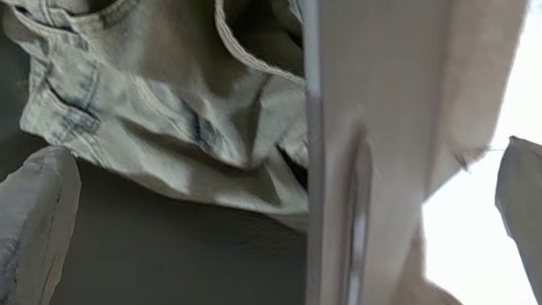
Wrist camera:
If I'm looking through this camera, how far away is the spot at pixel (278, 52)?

13.3 inches

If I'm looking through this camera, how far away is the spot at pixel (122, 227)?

15.9 inches

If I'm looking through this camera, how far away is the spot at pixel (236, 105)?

13.5 inches

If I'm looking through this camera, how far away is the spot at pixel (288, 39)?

13.6 inches

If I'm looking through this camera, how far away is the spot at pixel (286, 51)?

13.3 inches

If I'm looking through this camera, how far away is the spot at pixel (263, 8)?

14.1 inches

